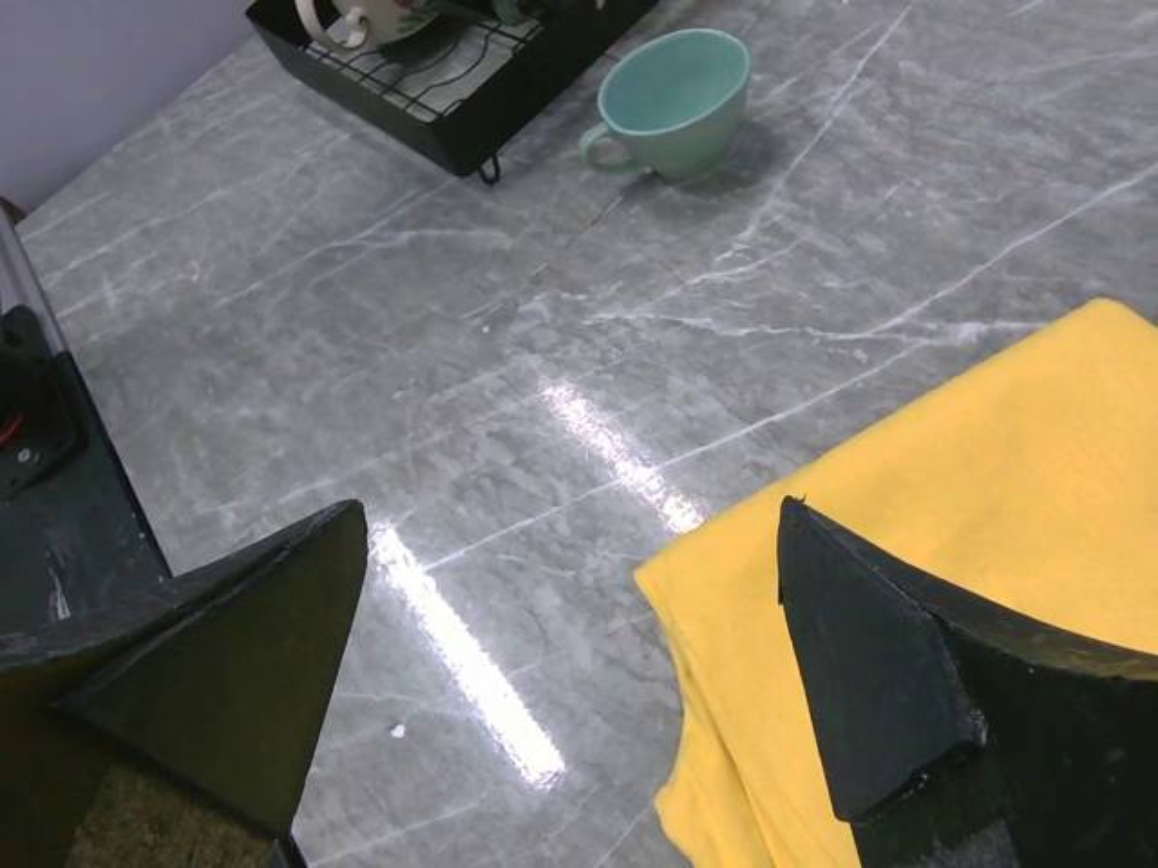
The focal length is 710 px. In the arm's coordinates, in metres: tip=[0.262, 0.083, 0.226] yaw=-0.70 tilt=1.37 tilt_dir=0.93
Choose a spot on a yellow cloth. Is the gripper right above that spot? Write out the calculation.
Yellow cloth: at (1010, 483)
Going straight down, the gripper lands at: (700, 667)
Gap right in the picture ≈ 0.139 m
Gap up in the picture ≈ 0.071 m
Picture right, in the arm's axes = (cos(yaw), sin(yaw)) = (cos(-0.70), sin(-0.70)) = (0.765, -0.644)
Picture up, in the arm's axes = (-sin(yaw), cos(yaw)) = (0.644, 0.765)
Move = gap right * picture right + gap up * picture up = 0.139 * (0.765, -0.644) + 0.071 * (0.644, 0.765) = (0.152, -0.035) m
Target = tip + move = (0.262, 0.083) + (0.152, -0.035) = (0.414, 0.048) m
Length of the move = sqrt(0.152^2 + (-0.035)^2) = 0.156 m
Lined up (within 0.02 m)? 0.156 >= 0.02, so no
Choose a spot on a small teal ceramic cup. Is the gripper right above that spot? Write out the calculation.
Small teal ceramic cup: at (673, 98)
Going straight down, the gripper lands at: (700, 667)
Gap right in the picture ≈ 0.006 m (measured parallel to the ground, though from here the point appears left of the landing spot)
Gap up in the picture ≈ 0.362 m
Picture right, in the arm's axes = (cos(yaw), sin(yaw)) = (cos(-0.70), sin(-0.70)) = (0.765, -0.644)
Picture up, in the arm's axes = (-sin(yaw), cos(yaw)) = (0.644, 0.765)
Move = gap right * picture right + gap up * picture up = 0.006 * (0.765, -0.644) + 0.362 * (0.644, 0.765) = (0.238, 0.273) m
Target = tip + move = (0.262, 0.083) + (0.238, 0.273) = (0.500, 0.356) m
Length of the move = sqrt(0.238^2 + 0.273^2) = 0.362 m
Lined up (within 0.02 m)? 0.362 >= 0.02, so no
